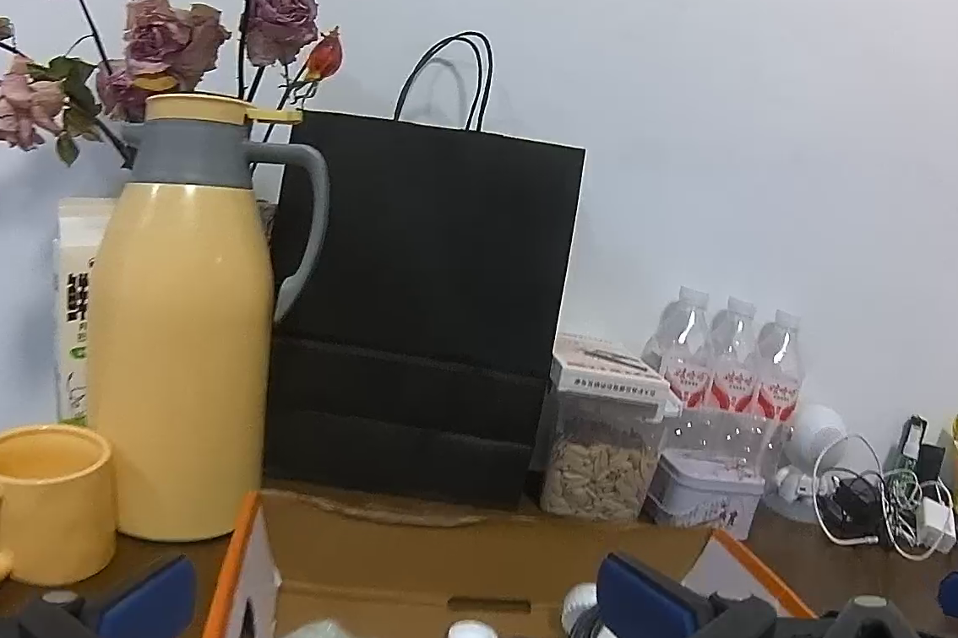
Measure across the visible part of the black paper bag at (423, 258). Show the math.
Physical span ≈ 33.0 cm
Endpoints: (394, 496), (440, 127)
Span in the image = √((440 - 394)² + (496 - 127)²) = 372 px
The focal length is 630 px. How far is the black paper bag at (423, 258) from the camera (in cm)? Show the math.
Distance = focal length · physical span / span in the image = 630 · 33.0 / 372 = 55.9 cm
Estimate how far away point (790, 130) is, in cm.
56.9
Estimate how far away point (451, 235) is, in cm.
52.0
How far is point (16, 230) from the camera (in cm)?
63.4
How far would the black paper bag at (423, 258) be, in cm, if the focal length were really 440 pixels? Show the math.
Distance = focal length · physical span / span in the image = 440 · 33.0 / 372 = 39.0 cm
